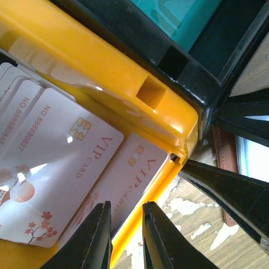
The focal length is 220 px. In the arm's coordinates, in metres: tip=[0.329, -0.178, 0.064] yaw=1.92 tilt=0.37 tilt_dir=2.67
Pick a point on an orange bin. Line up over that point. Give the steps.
Orange bin: at (114, 83)
Where the gripper would land: (120, 204)
Offset right in the picture ≈ -0.010 m
Offset up in the picture ≈ 0.055 m
Picture right, in the arm's axes = (cos(yaw), sin(yaw)) = (cos(1.92), sin(1.92)) = (-0.342, 0.940)
Picture up, in the arm's axes = (-sin(yaw), cos(yaw)) = (-0.940, -0.342)
Move = offset right × picture right + offset up × picture up = -0.010 × (-0.342, 0.940) + 0.055 × (-0.940, -0.342) = (-0.048, -0.028) m
Target = tip + move = (0.329, -0.178) + (-0.048, -0.028) = (0.281, -0.206) m
Distance to move = √((-0.048)² + (-0.028)²) = 0.056 m
Lined up already (within 0.02 m)? 0.056 ≥ 0.02, so no
